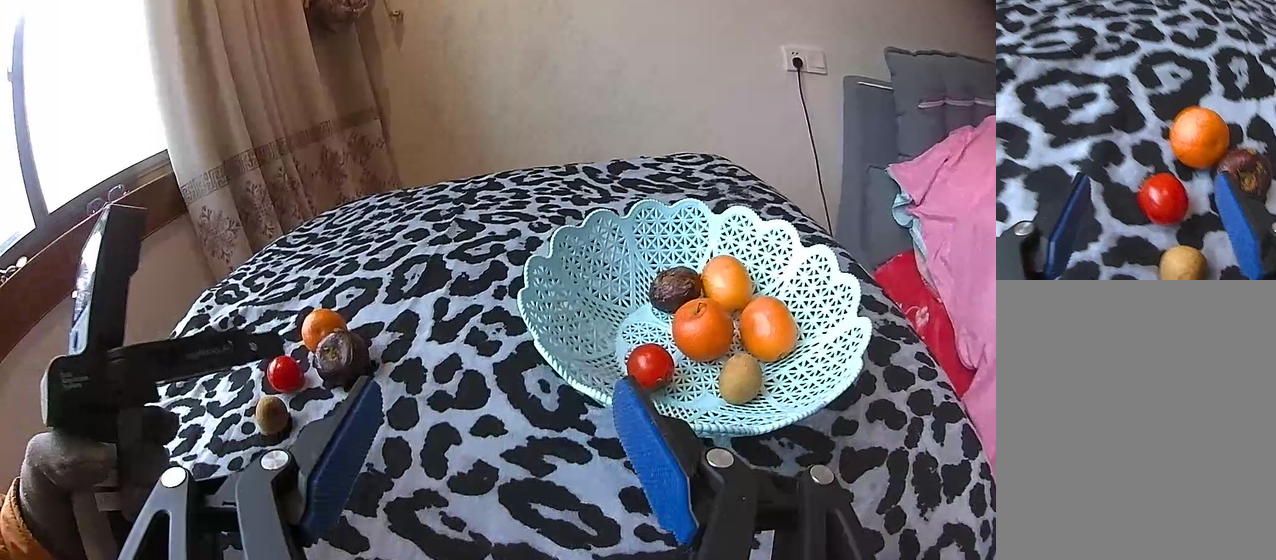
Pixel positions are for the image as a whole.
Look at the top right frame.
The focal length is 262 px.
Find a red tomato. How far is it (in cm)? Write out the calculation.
Pixel: (1163, 198)
Opposite edges: (1143, 213), (1184, 187)
Span in pixels = sqrt((1184 - 1143)**2 + (213 - 187)**2) = 49 px
Actual span ~ 2.7 cm
Distance from the camera = focal length * actual span / span in pixels = 262 * 2.7 / 49 = 14.4 cm
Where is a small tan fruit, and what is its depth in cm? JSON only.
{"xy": [1182, 269], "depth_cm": 11.1}
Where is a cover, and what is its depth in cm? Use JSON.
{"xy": [1070, 93], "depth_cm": 19.5}
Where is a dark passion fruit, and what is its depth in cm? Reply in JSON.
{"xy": [1247, 169], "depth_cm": 15.0}
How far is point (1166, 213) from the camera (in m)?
0.134
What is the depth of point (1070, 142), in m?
0.168
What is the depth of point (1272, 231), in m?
0.068
